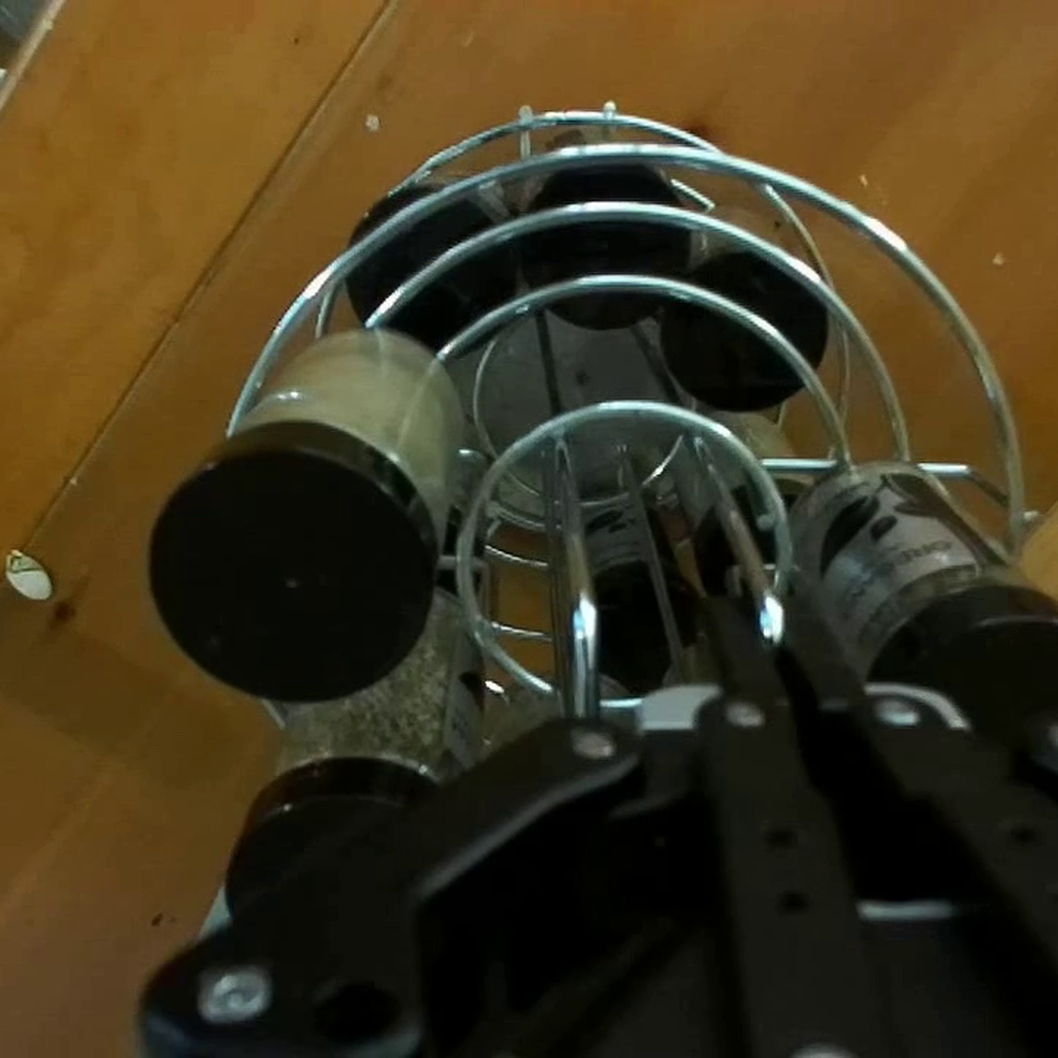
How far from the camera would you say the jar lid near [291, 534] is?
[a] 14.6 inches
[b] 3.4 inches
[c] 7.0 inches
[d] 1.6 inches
[c]
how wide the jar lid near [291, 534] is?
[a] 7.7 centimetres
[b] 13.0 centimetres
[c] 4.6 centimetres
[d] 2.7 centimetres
[c]
